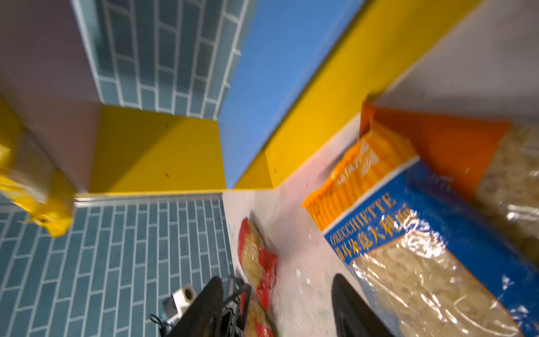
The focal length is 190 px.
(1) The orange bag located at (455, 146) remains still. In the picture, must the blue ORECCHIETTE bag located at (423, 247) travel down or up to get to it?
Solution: up
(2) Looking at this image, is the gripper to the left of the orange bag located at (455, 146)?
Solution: yes
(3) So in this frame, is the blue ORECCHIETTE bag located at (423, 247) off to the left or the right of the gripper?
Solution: right
